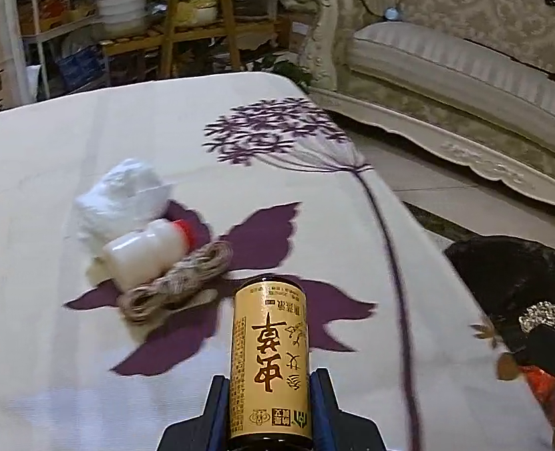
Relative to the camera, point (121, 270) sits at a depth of 6.4 inches.
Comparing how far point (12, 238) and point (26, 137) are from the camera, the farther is point (26, 137).
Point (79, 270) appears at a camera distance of 7.3 inches.
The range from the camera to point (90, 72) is 49.7 inches.
